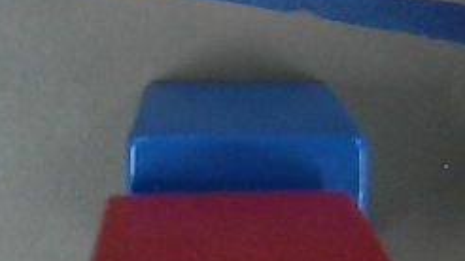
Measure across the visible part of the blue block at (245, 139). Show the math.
True size ≈ 4.9 cm
Endpoints: (130, 129), (368, 150)
Size in pixels = √((368 - 130)² + (150 - 129)²) = 239 px
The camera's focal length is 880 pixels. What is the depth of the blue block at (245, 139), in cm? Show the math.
Depth = focal length · true size / size in pixels = 880 · 4.9 / 239 = 18.0 cm
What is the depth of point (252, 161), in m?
0.18
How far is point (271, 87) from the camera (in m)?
0.22
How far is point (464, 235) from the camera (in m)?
0.23
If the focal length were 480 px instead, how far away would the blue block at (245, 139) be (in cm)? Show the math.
Depth = focal length · true size / size in pixels = 480 · 4.9 / 239 = 9.8 cm
